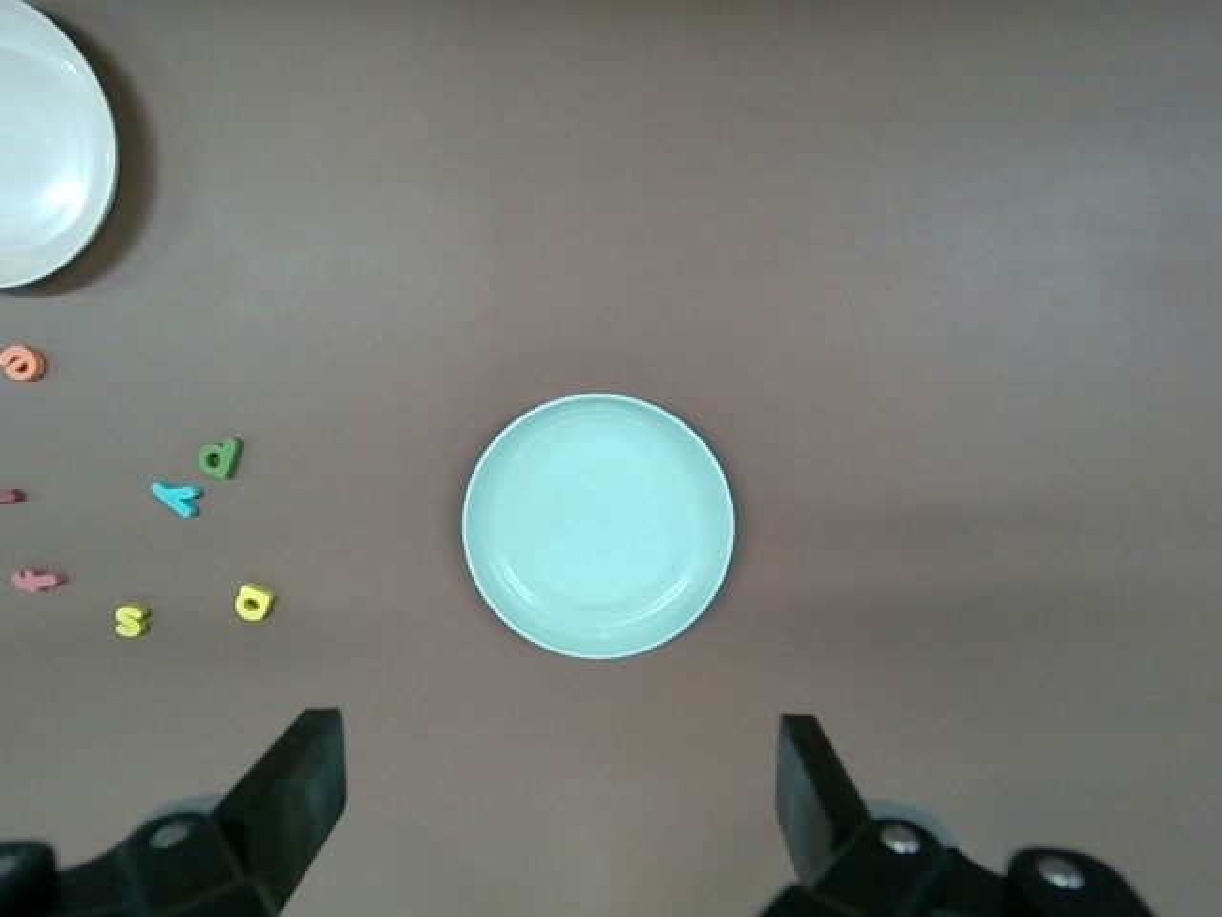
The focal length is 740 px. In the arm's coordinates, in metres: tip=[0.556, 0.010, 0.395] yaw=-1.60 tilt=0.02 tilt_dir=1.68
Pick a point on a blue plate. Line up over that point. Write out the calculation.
Blue plate: pixel (600, 507)
Spot straight below the gripper: (605, 479)
Offset right in the picture: about -0.003 m
Offset up in the picture: about -0.021 m
Picture right, in the arm's axes = (cos(yaw), sin(yaw)) = (cos(-1.60), sin(-1.60)) = (-0.029, -1.000)
Picture up, in the arm's axes = (-sin(yaw), cos(yaw)) = (1.000, -0.029)
Move = offset right * picture right + offset up * picture up = -0.003 * (-0.029, -1.000) + (-0.021) * (1.000, -0.029) = (-0.021, 0.004) m
New position = tip + move = (0.556, 0.010) + (-0.021, 0.004) = (0.535, 0.014) m
Distance to move = sqrt((-0.021)^2 + 0.004^2) = 0.021 m
Lined up already (within 0.02 m)? 0.021 >= 0.02, so no
